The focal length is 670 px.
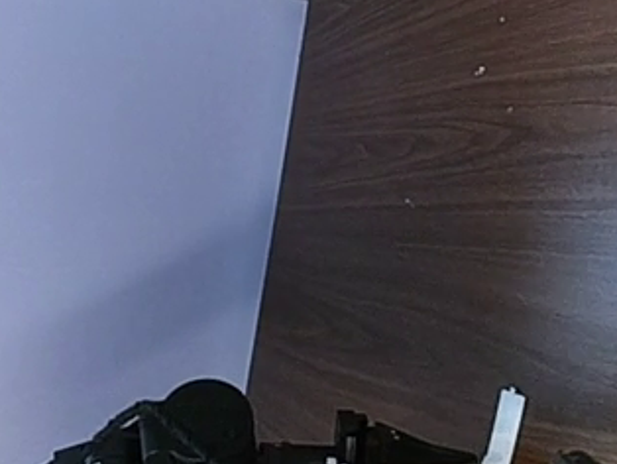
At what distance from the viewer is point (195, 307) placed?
0.874 meters

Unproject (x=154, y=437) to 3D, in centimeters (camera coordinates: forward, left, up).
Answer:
(37.6, 8.9, -12.3)

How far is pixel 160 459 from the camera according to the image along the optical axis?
0.377m

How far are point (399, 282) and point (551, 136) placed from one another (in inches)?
8.15

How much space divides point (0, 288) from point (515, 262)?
59.3 centimetres

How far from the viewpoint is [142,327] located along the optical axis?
0.842 meters

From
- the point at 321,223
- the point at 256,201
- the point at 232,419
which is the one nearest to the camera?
the point at 232,419

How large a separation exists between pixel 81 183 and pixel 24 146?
3.37 inches

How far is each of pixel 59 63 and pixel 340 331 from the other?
0.470m

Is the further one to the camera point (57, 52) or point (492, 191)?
point (57, 52)

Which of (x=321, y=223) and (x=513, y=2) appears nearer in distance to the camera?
(x=513, y=2)

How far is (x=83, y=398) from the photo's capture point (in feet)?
2.657

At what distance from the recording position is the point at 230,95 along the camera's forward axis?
88.2cm

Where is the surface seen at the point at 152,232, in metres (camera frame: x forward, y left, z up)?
(0.841, 0.200, -0.003)

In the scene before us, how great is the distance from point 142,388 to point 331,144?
0.401 metres

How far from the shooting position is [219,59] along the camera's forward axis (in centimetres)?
87.3

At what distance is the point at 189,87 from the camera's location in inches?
33.68

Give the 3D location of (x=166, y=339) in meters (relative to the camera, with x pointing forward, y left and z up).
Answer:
(0.857, 0.185, -0.143)

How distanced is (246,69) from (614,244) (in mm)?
603

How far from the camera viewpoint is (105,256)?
0.815m

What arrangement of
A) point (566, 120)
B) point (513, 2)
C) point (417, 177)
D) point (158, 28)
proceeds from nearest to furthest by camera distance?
point (566, 120), point (513, 2), point (417, 177), point (158, 28)

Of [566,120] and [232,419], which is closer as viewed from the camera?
[232,419]

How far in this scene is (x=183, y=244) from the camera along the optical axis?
862 mm
